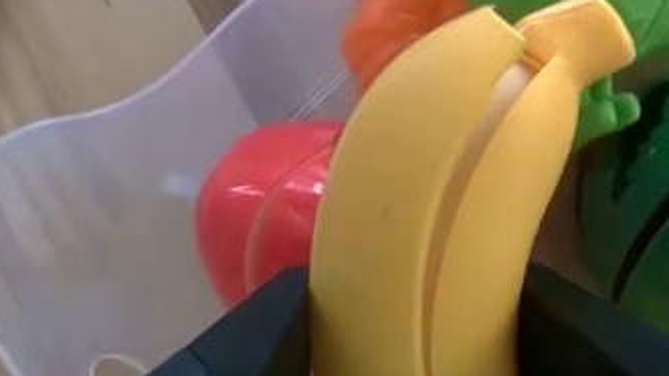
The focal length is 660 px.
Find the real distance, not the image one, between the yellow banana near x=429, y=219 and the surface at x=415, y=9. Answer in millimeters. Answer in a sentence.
The yellow banana near x=429, y=219 and the surface at x=415, y=9 are 75 millimeters apart.

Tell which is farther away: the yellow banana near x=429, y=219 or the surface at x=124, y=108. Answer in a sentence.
Ranking the yellow banana near x=429, y=219 and the surface at x=124, y=108 by depth, the farther comes out as the surface at x=124, y=108.

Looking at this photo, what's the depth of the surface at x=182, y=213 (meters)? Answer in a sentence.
The range from the camera to the surface at x=182, y=213 is 0.198 meters.

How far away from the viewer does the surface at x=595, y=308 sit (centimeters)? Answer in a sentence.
The surface at x=595, y=308 is at a depth of 8.5 centimeters.

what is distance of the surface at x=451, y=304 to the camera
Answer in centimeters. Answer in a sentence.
In this image, the depth of the surface at x=451, y=304 is roughly 8.6 centimeters.

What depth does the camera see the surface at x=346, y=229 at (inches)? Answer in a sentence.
Seen from the camera, the surface at x=346, y=229 lies at a depth of 3.5 inches.

